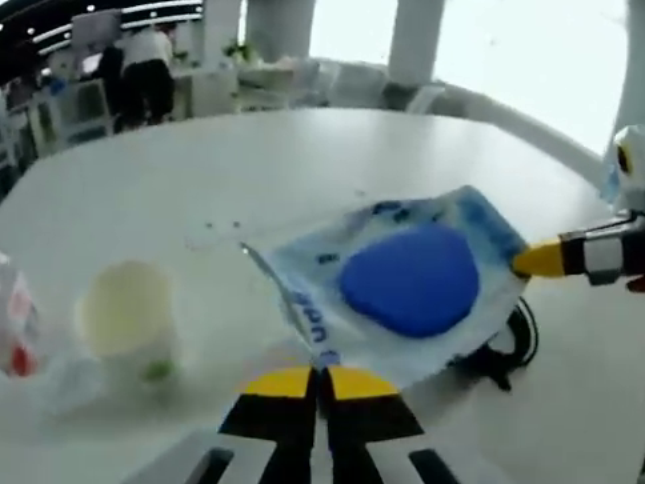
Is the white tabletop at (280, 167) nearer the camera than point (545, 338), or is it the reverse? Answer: point (545, 338)
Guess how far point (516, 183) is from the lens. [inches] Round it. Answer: around 25 in
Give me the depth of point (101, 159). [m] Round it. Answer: around 0.48 m
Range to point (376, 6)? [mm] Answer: around 2426 mm
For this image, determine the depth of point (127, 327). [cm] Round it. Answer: around 12 cm
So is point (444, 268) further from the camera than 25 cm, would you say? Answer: no
